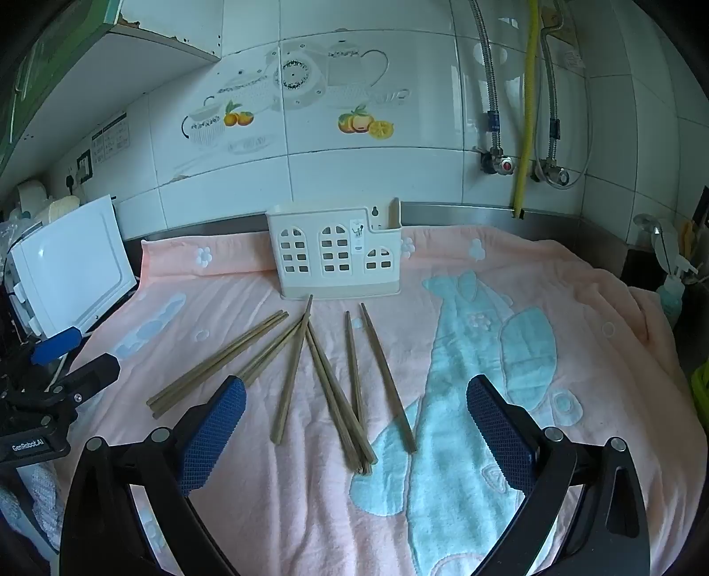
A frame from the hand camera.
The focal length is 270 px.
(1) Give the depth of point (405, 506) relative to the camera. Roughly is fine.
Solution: Its depth is about 16 cm.
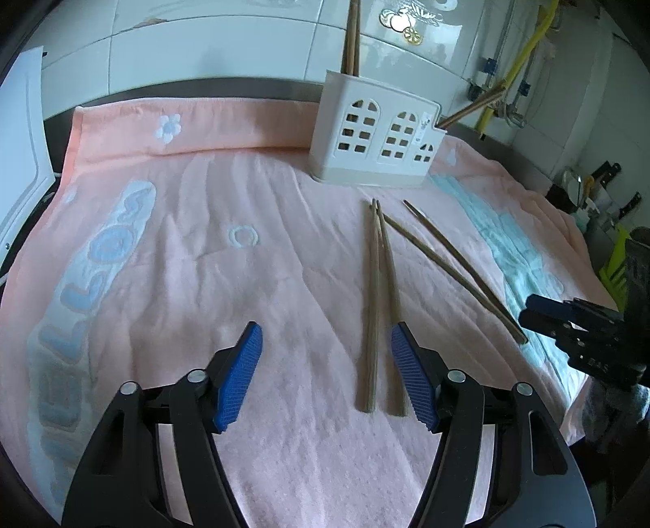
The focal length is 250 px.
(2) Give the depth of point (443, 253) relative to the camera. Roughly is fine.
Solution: Its depth is about 26 cm.
